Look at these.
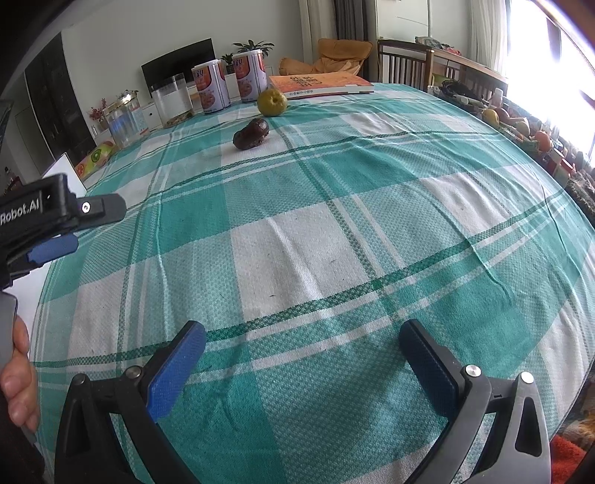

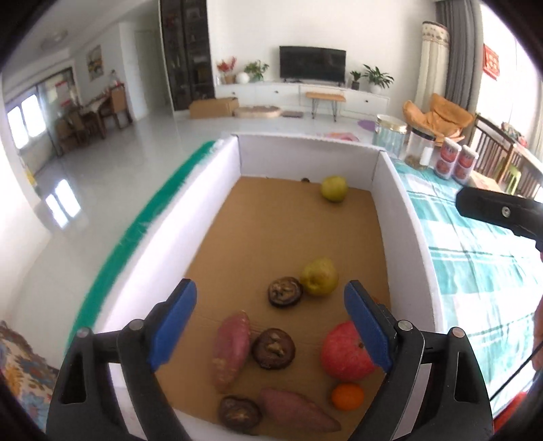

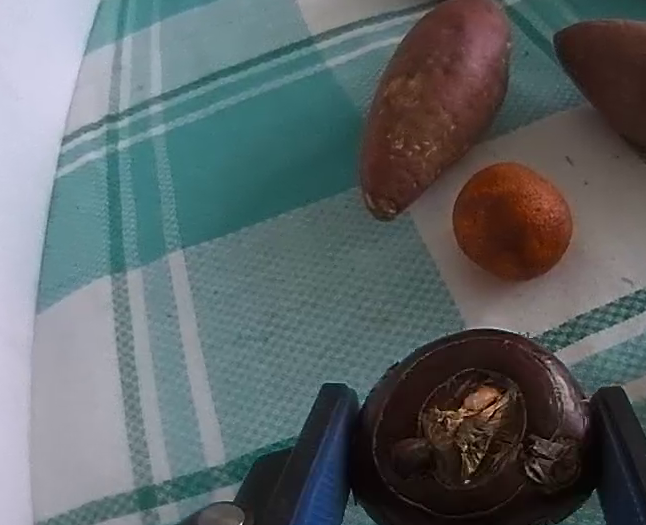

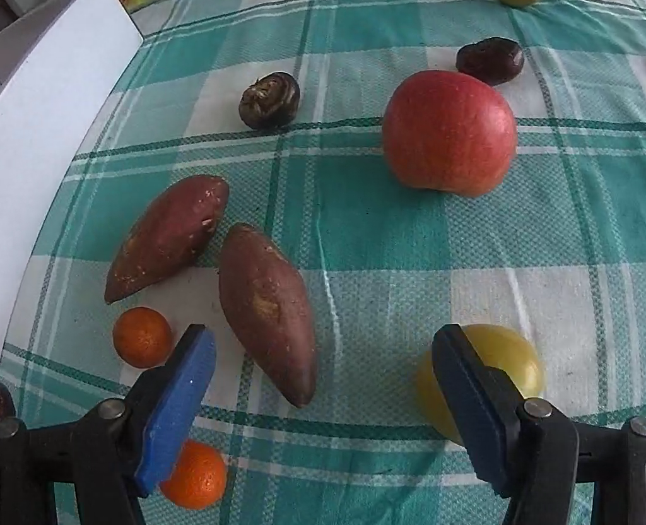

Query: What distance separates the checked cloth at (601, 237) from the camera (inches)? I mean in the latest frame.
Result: 6.7
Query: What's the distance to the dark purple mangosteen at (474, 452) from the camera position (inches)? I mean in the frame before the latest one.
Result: 3.8
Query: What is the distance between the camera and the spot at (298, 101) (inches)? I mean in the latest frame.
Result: 9.2
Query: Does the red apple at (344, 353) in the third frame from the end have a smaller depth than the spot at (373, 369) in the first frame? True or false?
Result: False
